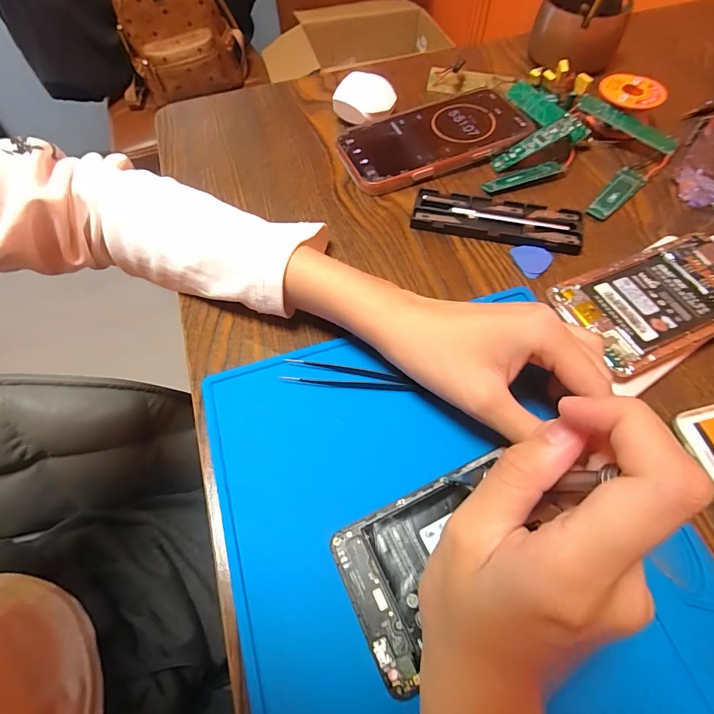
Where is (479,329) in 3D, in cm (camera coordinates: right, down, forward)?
(6.2, -1.4, 20.3)

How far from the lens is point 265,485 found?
23.2 cm

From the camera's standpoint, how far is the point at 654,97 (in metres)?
0.346

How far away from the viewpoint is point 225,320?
0.279 m

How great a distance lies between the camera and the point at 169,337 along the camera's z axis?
1.367m

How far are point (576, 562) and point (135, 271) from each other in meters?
0.307

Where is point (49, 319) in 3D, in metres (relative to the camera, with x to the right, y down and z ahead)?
(-0.951, -0.117, 1.243)

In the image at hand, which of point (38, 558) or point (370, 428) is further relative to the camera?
point (38, 558)

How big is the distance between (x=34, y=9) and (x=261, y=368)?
111.0 centimetres

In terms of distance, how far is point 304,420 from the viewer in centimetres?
24.7

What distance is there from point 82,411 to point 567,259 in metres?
0.493

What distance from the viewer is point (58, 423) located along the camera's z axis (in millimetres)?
431

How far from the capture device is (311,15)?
0.918 metres

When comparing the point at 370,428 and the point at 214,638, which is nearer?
the point at 370,428

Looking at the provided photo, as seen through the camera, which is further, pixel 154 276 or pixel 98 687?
pixel 98 687

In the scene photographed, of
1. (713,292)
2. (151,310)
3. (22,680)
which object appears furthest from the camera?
(151,310)

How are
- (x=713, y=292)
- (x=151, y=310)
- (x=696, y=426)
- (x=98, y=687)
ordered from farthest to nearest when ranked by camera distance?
(x=151, y=310)
(x=98, y=687)
(x=713, y=292)
(x=696, y=426)

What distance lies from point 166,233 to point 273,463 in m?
0.162

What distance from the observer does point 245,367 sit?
0.848ft

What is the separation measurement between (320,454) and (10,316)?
1404 mm

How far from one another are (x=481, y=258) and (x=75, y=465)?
1.589 feet

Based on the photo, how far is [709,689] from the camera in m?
0.176

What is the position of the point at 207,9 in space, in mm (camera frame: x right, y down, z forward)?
(-307, -712, 824)
